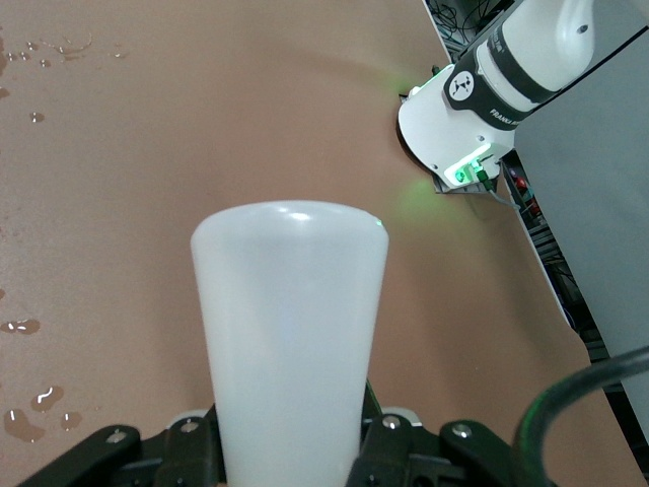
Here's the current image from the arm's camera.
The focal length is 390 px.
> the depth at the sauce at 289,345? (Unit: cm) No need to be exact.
about 12 cm
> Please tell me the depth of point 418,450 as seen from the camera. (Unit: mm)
about 106 mm
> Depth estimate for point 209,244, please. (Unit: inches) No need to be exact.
about 5 in
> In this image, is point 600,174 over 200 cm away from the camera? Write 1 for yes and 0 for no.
0
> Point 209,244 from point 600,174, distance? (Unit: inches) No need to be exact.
about 51 in
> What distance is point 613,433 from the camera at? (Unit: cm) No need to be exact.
about 59 cm
